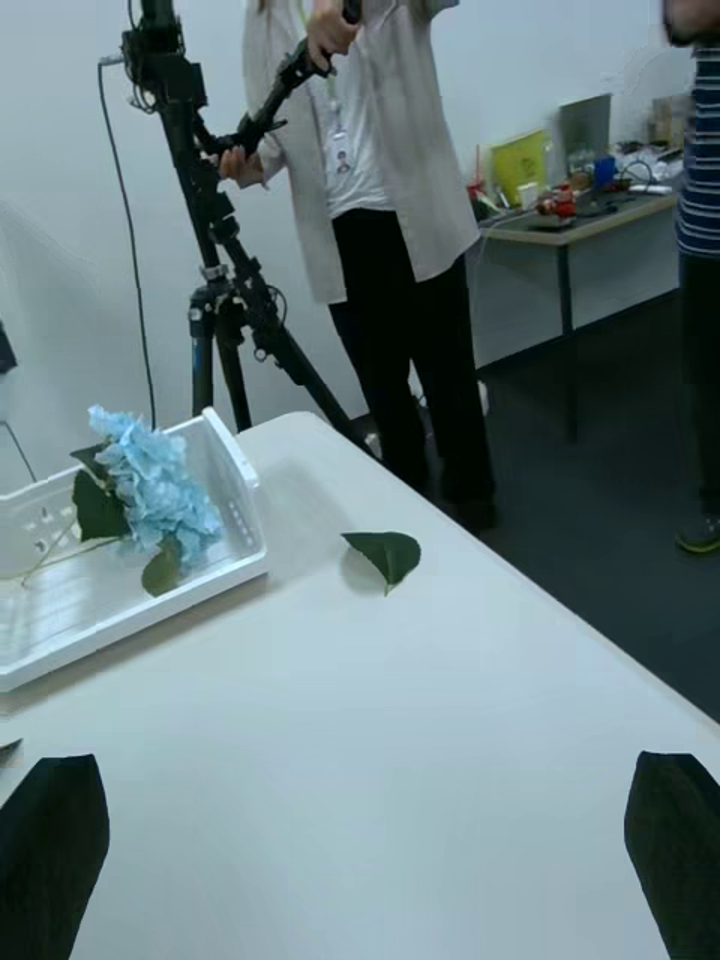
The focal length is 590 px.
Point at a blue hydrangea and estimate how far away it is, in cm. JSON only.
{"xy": [153, 482], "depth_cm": 65.3}
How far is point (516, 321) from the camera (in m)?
2.70
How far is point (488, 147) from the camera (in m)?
2.31
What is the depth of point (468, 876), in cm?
36.2
